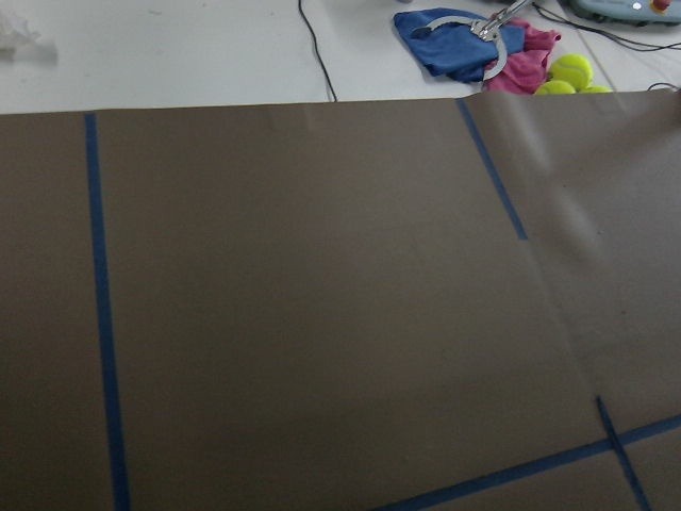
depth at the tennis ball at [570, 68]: 0.76 m.
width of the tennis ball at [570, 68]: 0.06 m.
